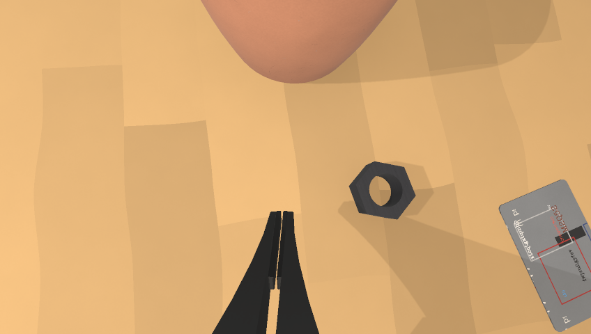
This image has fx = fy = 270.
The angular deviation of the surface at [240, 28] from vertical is 6 deg.
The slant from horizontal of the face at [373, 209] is 0 deg.
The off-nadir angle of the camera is 8 deg.
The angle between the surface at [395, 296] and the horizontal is 0 deg.
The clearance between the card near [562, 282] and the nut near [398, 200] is 0.066 m.
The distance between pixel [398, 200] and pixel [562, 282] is 0.126 m.
